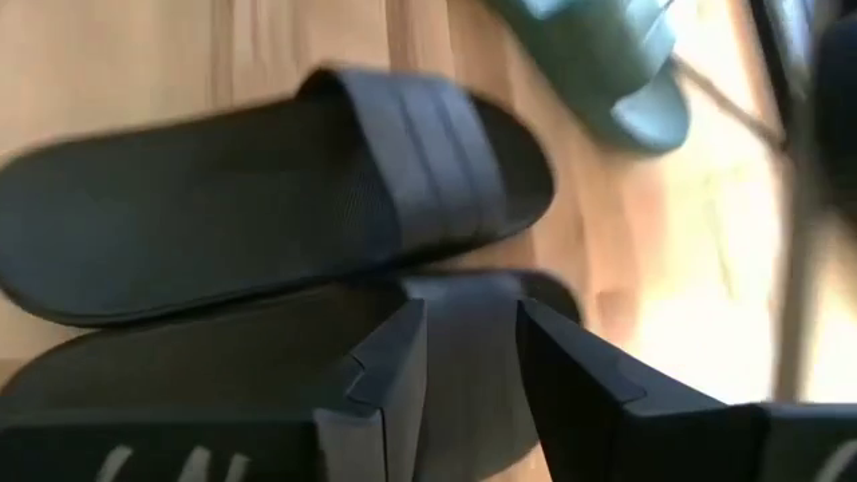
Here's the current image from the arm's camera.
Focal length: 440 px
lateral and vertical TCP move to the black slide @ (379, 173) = 34 millimetres to the left, 21 millimetres up
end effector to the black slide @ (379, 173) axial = 78 millimetres
